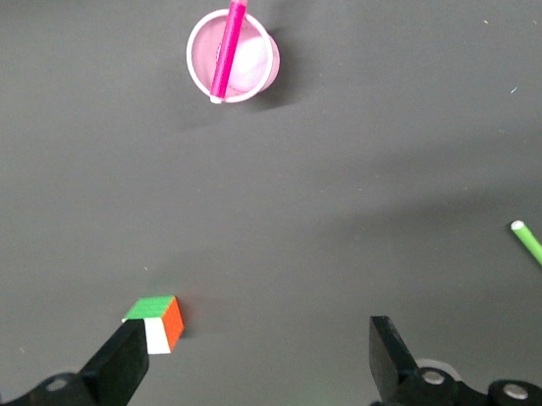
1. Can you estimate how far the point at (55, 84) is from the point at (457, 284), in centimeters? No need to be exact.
62 centimeters
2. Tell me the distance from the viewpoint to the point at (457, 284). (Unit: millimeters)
534 millimeters
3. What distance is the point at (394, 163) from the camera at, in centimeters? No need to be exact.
49 centimeters
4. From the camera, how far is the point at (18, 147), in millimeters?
557 millimeters
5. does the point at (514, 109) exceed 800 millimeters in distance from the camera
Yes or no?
No
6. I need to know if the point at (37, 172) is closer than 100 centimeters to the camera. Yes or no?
Yes
